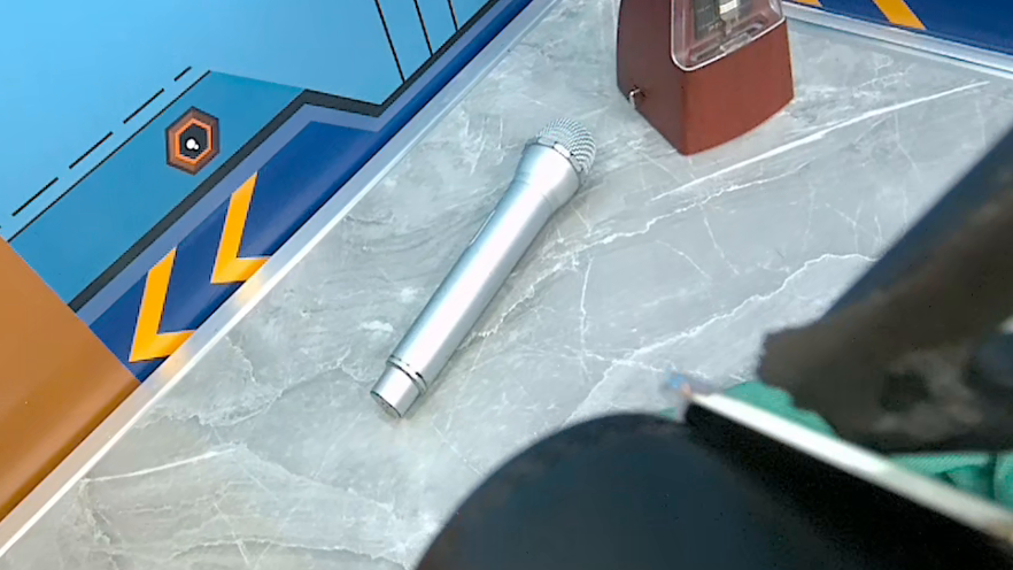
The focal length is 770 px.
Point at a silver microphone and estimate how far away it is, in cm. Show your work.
Location: (556, 156)
Edges: (392, 413), (580, 124)
Size in the image = sqrt((580 - 392)**2 + (413 - 124)**2) = 345 px
True size ~ 23.3 cm
Distance from the camera = focal length * true size / size in the image = 770 * 23.3 / 345 = 52.0 cm
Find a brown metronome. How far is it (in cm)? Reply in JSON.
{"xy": [701, 46], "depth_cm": 52.0}
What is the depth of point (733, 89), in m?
0.537
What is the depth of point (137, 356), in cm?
59.7
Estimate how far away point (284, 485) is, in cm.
49.3
